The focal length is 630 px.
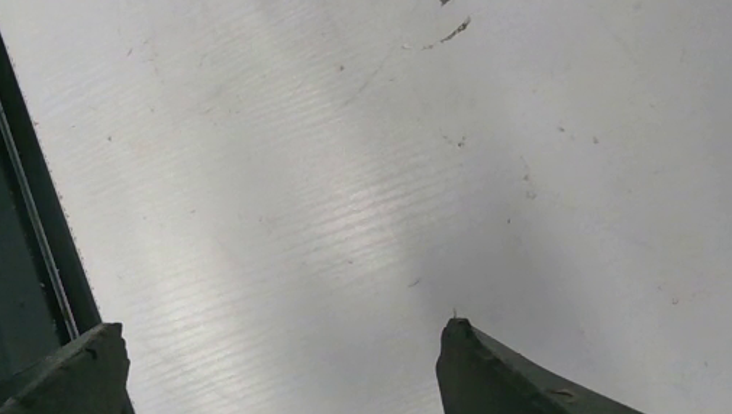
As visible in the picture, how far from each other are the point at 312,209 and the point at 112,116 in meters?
0.125

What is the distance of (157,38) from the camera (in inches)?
13.41

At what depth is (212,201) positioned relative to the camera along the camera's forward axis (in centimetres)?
33.1

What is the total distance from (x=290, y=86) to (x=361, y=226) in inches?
3.27

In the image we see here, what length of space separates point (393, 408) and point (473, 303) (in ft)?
0.221

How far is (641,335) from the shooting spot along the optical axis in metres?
0.312

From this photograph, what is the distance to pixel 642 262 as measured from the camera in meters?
0.315

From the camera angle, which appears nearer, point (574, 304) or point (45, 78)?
point (574, 304)

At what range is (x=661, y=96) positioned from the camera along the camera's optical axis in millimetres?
321

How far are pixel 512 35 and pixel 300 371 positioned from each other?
20.0 cm

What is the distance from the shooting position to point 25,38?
0.346m

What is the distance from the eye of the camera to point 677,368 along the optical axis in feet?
1.017

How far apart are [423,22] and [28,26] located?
0.223 m

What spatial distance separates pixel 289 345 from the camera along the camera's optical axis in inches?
12.70

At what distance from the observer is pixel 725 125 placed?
1.044 feet

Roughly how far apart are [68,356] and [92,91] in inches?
10.61

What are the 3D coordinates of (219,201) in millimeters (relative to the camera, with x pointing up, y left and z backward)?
(3, 79, -331)

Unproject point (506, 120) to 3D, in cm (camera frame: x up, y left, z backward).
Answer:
(4.2, -6.8, -32.5)

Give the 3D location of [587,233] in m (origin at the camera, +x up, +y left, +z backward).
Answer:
(-0.014, -0.106, -0.318)
